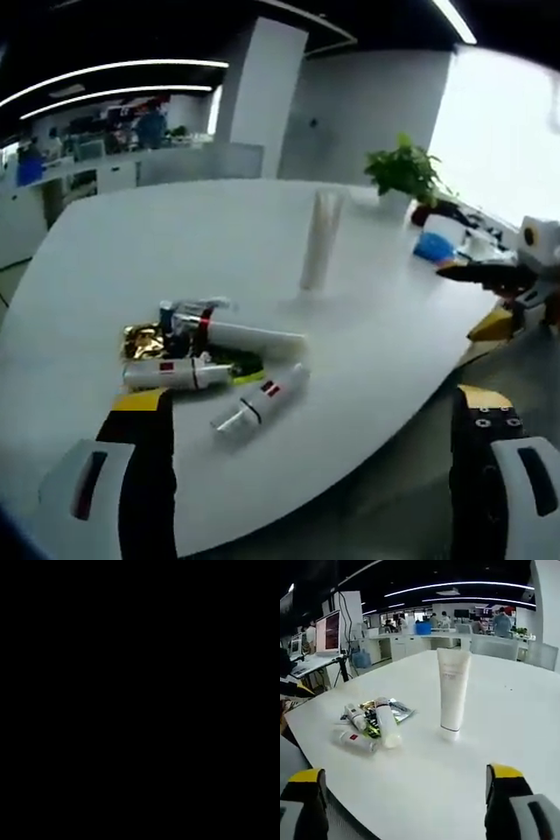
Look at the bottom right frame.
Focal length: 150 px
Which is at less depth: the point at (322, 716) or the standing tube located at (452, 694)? standing tube located at (452, 694)
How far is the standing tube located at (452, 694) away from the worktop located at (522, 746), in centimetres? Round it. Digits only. 20
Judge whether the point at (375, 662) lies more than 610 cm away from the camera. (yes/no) No.
